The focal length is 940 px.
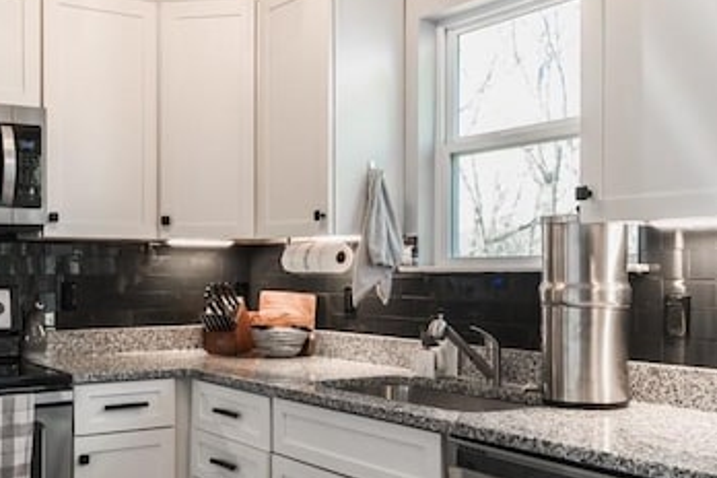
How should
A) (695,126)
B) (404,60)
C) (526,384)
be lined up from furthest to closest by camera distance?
(404,60) → (526,384) → (695,126)

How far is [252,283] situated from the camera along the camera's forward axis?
4065 mm

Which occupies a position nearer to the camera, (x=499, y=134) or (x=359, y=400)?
(x=359, y=400)

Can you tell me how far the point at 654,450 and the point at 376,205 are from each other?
154 centimetres

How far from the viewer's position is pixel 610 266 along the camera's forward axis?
7.70 feet

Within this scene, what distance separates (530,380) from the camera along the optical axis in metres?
2.81

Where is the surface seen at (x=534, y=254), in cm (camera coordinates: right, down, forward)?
(55, 5, 300)

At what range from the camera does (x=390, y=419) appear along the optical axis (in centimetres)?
229

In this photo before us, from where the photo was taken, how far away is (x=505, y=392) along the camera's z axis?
269 cm

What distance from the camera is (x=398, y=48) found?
11.1 ft

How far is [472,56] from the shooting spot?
3.30 meters

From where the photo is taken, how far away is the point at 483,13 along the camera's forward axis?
10.5ft

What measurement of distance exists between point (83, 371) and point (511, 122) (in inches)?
63.8

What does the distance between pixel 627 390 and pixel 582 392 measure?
0.12m

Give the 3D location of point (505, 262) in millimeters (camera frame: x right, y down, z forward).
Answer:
(467, 79, 3063)

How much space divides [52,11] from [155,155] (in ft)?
2.08

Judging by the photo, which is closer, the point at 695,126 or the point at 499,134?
the point at 695,126

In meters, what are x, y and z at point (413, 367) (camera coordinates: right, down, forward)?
(0.18, 0.44, 3.18)

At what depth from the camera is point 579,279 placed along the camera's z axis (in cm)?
234

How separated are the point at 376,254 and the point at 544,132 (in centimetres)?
65

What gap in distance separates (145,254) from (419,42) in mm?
1379

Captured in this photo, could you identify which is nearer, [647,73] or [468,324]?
[647,73]

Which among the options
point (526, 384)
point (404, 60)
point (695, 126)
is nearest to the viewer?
point (695, 126)
